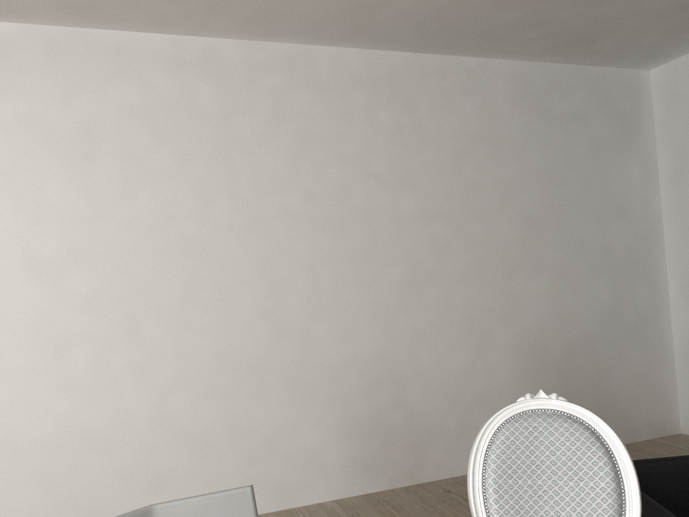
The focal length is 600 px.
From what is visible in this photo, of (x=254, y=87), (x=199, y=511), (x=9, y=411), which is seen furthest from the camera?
(x=254, y=87)

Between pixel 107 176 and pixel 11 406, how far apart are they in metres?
1.10

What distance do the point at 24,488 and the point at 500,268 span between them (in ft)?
8.65

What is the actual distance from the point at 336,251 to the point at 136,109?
1.20m

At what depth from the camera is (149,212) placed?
2.84m

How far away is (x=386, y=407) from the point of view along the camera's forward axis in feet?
10.4

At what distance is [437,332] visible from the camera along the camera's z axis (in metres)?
3.31

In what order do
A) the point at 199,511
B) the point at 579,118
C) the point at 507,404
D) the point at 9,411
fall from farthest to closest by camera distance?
the point at 579,118 > the point at 507,404 > the point at 9,411 > the point at 199,511

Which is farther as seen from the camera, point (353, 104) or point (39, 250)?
point (353, 104)

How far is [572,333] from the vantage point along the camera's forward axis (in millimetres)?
3609

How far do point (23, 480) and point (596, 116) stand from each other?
3.71 m

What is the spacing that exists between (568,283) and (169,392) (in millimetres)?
2381

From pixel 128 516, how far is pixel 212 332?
6.26ft

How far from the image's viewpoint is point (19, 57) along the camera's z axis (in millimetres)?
2695

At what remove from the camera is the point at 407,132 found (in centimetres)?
332

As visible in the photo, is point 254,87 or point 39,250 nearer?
point 39,250

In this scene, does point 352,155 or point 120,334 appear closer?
point 120,334

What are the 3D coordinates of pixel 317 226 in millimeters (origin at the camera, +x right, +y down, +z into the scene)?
(-142, -167, 3113)

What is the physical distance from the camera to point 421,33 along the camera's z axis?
3109 mm

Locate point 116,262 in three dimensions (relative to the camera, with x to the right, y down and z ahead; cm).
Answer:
(-106, 2, 278)

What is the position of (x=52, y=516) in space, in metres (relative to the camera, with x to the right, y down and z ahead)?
(-1.29, 1.14, 2.63)

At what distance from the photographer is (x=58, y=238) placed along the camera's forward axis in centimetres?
270

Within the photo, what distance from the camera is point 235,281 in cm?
296
